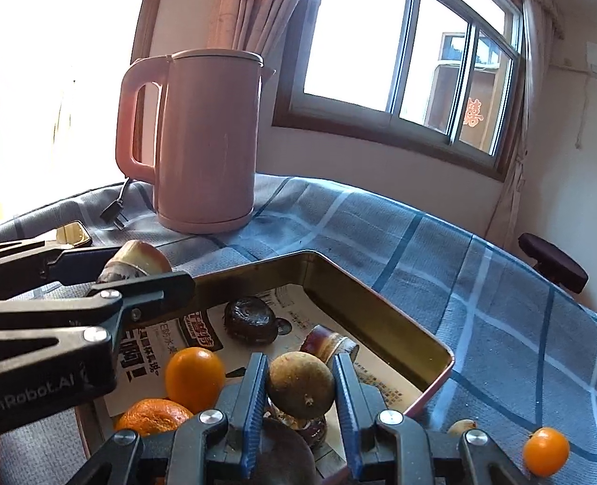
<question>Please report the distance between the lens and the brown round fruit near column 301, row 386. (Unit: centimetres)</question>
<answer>Approximately 9 cm.</answer>
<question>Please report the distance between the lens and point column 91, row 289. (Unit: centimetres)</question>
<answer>Approximately 9 cm.</answer>
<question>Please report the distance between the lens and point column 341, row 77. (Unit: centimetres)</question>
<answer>Approximately 114 cm.</answer>
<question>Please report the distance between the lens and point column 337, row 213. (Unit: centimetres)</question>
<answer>Approximately 37 cm.</answer>
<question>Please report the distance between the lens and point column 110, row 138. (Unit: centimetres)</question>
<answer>Approximately 84 cm.</answer>
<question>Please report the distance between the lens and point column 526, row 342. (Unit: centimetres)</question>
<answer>Approximately 22 cm.</answer>
